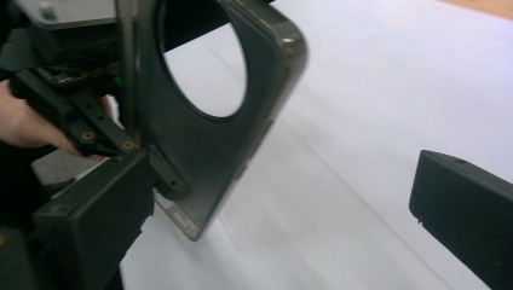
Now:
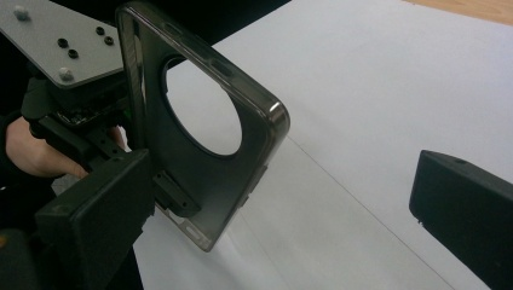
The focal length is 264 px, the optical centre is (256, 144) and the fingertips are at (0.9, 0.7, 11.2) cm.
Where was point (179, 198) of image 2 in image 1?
[168, 176]
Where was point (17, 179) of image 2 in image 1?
out of view
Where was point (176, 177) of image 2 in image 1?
[166, 151]
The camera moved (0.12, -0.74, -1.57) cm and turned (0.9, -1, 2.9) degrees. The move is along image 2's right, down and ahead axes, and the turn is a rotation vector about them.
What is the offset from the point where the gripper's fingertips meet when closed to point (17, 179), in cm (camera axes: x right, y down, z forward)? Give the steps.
In image 1: out of view, so can't triangulate
Depth by eye ≈ 23.1 cm
Right of the camera ≈ -21.1 cm
Down from the camera ≈ 3.1 cm
From the fingertips = (right, down, depth) - fingertips = (-21.1, 3.1, 23.1) - (0.9, 0.7, 11.2) = (-22.0, 2.4, 11.9) cm
Between the fingers? no
